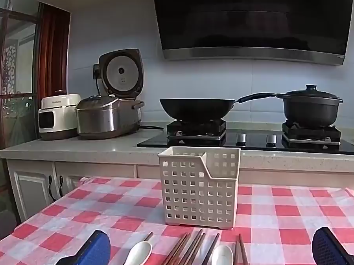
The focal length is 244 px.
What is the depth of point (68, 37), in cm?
125.7
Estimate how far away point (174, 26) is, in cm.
100.7
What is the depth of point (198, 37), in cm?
103.7
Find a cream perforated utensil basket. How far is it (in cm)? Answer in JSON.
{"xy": [199, 187], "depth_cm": 45.0}
